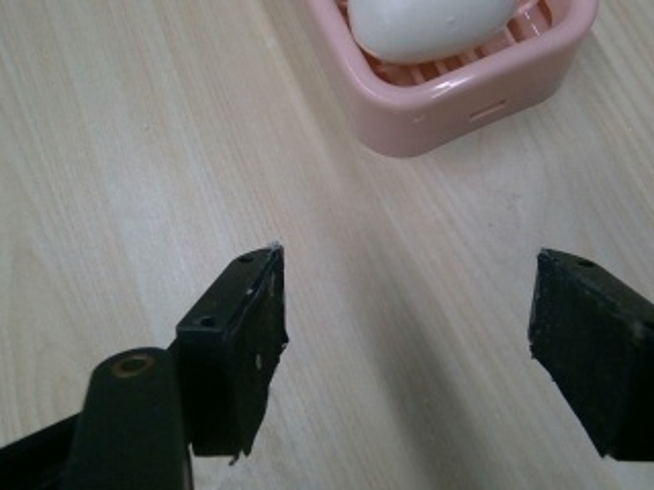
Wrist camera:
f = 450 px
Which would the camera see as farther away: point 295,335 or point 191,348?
point 295,335
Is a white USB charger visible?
no
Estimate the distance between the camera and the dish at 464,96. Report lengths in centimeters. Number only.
13.4
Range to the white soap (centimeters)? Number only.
12.5
